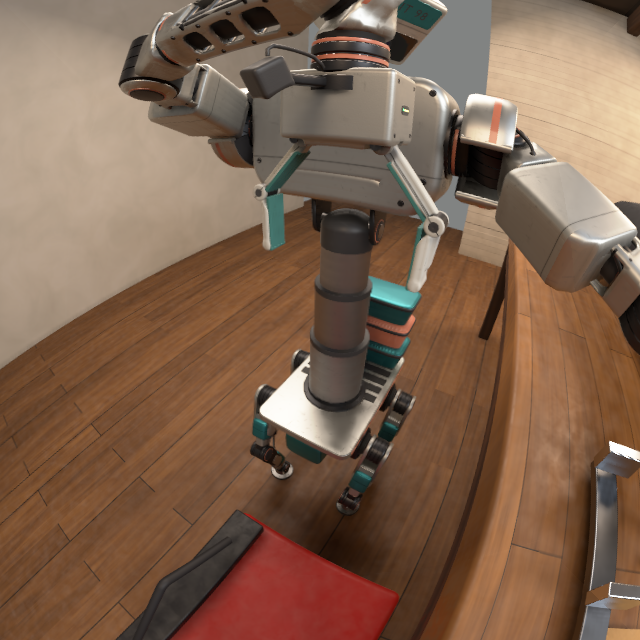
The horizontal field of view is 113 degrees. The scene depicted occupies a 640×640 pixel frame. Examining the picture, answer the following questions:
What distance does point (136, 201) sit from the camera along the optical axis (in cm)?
233.5

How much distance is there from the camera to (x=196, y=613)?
564mm

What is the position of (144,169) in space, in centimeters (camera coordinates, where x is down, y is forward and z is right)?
(-127.7, 227.5, -148.9)

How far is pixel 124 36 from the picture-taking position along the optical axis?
149.1 centimetres

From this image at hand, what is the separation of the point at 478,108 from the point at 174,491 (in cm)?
158.9

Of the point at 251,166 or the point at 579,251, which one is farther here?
the point at 251,166

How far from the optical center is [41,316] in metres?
1.857

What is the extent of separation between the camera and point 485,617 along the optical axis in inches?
9.95

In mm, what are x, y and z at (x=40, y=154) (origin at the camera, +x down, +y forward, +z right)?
(-1139, 1437, -1924)

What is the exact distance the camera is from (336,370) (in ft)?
2.789

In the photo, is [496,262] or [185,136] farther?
[496,262]

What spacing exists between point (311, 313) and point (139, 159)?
1.942 m

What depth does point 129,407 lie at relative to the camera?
60.00 inches

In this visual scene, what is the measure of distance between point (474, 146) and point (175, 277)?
2768mm

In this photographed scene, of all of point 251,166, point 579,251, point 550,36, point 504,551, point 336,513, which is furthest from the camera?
point 550,36

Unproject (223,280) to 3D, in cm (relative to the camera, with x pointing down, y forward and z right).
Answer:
(-33.9, 269.1, -82.8)

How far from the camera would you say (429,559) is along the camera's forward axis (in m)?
0.977

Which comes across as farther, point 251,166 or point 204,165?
point 204,165

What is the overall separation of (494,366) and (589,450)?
158.6 centimetres

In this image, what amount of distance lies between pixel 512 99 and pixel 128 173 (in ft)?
11.810

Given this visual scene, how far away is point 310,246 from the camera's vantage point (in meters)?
3.348

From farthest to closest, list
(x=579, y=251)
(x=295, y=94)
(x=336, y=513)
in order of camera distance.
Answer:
(x=336, y=513) → (x=579, y=251) → (x=295, y=94)

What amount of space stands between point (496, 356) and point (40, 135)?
138.57 inches
